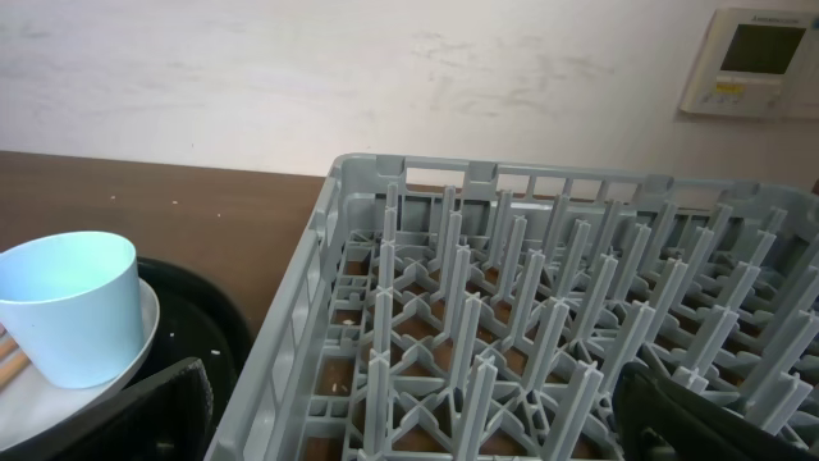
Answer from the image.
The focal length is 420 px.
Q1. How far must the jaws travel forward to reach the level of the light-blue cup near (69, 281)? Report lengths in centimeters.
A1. 16.5 cm or so.

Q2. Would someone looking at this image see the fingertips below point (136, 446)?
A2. No.

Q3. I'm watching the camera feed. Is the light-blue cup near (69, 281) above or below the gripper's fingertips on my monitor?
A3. The light-blue cup near (69, 281) appears above the gripper's fingertips in the camera image.

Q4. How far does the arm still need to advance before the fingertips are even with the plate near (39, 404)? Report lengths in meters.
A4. 0.120 m.

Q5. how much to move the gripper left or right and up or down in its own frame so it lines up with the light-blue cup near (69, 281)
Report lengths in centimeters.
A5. The gripper should go 22.9 cm to the left and 7.7 cm down.

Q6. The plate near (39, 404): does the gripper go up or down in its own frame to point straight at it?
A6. In the gripper's frame, the vertical direction toward the plate near (39, 404) is down.

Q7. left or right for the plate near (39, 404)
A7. Left, judging by the image.

